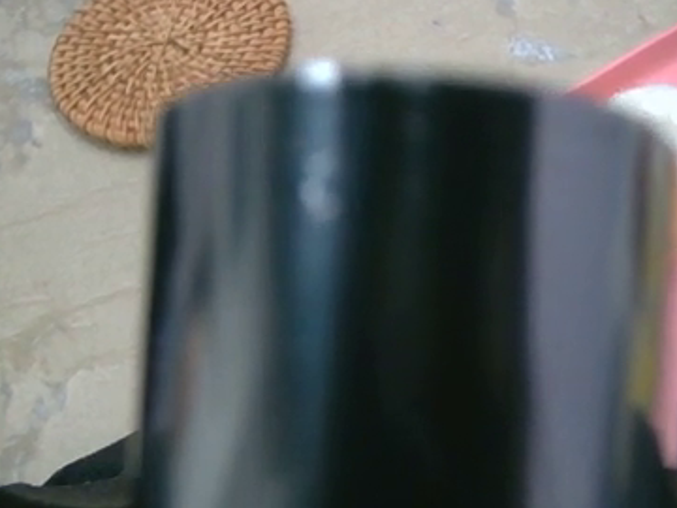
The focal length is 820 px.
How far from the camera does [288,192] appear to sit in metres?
0.06

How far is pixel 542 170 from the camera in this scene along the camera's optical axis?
0.07 meters

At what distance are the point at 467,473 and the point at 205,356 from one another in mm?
22

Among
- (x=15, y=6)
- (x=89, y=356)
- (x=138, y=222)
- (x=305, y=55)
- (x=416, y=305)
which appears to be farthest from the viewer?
(x=15, y=6)

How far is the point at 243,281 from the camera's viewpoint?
6.5cm

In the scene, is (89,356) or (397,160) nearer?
(397,160)

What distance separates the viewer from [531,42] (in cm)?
31.5

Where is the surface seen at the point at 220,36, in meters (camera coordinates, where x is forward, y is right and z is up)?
(0.336, -0.046, 0.088)

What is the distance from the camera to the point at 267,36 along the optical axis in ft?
1.09

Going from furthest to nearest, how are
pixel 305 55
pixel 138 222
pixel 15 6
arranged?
1. pixel 15 6
2. pixel 305 55
3. pixel 138 222

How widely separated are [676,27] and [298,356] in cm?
27.7

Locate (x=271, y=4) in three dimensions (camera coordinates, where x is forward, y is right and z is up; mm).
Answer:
(341, -27, 103)

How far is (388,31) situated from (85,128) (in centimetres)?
12.4

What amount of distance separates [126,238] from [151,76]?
70mm

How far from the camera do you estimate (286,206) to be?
0.06 meters

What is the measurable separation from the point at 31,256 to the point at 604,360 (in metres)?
0.27

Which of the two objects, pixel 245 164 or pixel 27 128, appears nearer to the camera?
pixel 245 164

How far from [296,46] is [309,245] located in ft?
0.94

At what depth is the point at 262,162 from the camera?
65mm

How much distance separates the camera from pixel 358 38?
331 millimetres

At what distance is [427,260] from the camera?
0.06 meters

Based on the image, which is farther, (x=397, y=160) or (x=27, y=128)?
(x=27, y=128)

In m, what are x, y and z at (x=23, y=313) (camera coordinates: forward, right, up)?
(0.298, -0.107, -0.020)
